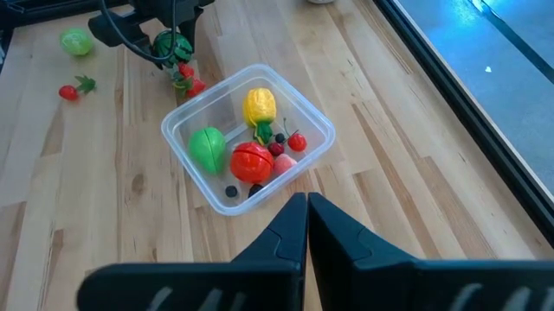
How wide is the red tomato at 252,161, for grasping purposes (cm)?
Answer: 5.6
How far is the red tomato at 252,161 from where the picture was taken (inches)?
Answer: 13.7
